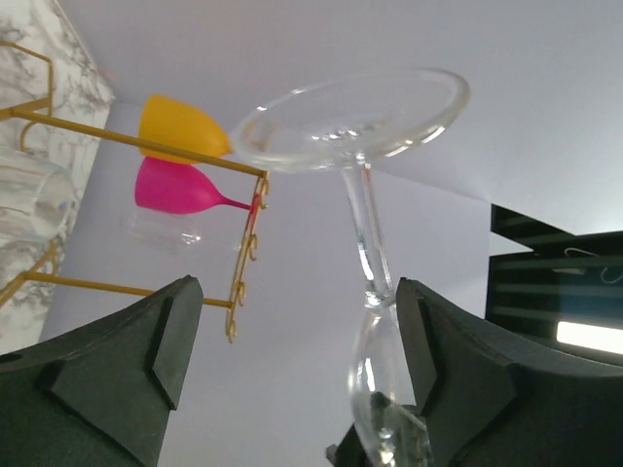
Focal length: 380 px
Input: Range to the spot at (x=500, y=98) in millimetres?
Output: 556 mm.
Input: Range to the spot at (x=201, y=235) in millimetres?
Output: 834 mm.
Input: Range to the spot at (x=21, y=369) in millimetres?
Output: 61 mm.
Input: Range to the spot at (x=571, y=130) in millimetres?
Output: 592 mm.
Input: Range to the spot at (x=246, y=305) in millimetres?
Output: 833 mm.
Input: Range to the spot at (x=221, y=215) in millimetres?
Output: 849 mm.
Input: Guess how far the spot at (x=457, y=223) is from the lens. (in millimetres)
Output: 959 mm.
